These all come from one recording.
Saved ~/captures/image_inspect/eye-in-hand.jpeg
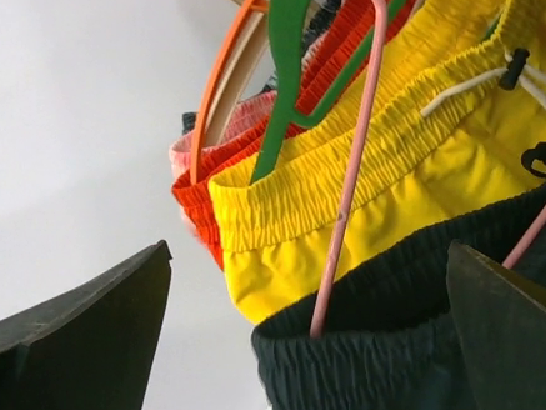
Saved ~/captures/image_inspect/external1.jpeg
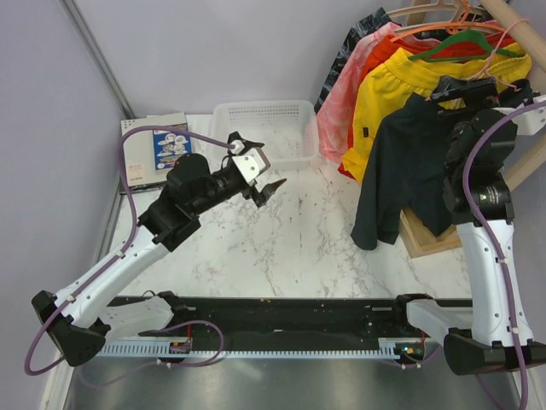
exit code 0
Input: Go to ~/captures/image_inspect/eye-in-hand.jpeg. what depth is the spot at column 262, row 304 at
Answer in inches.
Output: 13.3 inches
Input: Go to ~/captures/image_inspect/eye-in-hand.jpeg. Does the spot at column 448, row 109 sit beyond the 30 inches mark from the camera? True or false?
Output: false
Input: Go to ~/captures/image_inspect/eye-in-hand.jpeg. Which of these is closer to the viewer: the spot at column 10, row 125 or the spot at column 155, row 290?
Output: the spot at column 155, row 290
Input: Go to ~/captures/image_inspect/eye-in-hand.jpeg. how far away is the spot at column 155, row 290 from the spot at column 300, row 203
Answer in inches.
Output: 7.0 inches
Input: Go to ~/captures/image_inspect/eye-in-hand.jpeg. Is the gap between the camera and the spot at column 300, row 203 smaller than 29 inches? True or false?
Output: true
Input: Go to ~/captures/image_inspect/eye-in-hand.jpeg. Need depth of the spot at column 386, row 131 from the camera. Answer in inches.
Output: 10.8 inches
